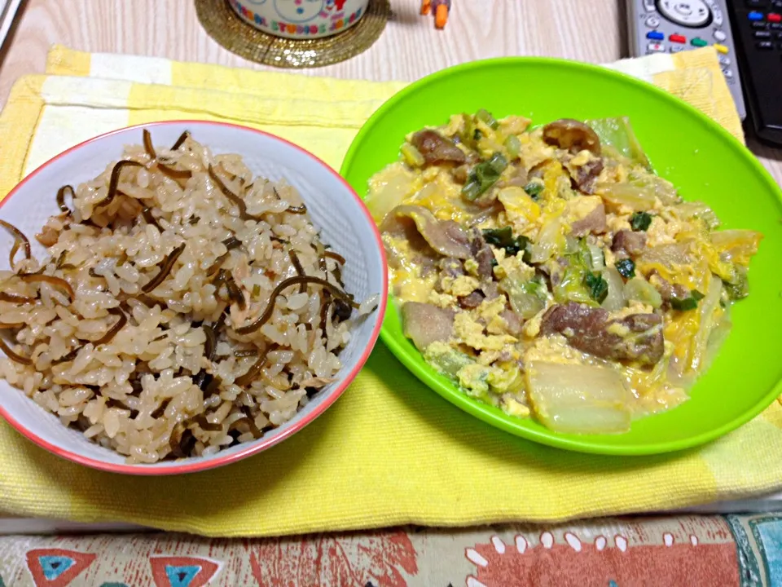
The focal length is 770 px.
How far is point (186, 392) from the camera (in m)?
0.270
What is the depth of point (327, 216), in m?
0.318
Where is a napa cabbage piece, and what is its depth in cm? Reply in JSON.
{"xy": [578, 398], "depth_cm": 32.4}
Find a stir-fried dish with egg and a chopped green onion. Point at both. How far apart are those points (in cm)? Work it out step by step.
Stir-fried dish with egg: pixel (555, 267), depth ≈ 36.4 cm
Chopped green onion: pixel (484, 176), depth ≈ 38.1 cm
Gap across the image ≈ 5.6 cm
Depth gap = 38.1 − 36.4 = 1.7 cm
Total distance = √(gap across the image² + depth gap²) = √(5.6² + 1.7²) = 5.9 cm
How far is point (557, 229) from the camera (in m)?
0.371
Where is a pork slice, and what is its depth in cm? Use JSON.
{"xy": [607, 337], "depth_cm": 34.1}
